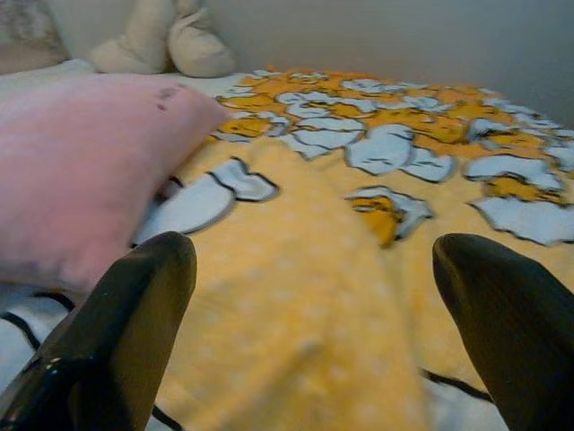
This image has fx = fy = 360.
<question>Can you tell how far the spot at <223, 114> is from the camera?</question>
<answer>575 millimetres</answer>
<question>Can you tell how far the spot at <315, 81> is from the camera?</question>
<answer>1106 millimetres</answer>
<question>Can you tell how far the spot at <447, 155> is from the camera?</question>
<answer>571 millimetres</answer>
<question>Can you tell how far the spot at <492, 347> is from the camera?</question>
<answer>77 millimetres</answer>
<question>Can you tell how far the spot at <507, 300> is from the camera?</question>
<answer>72 millimetres</answer>
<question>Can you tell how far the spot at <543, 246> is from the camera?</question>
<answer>367 millimetres</answer>
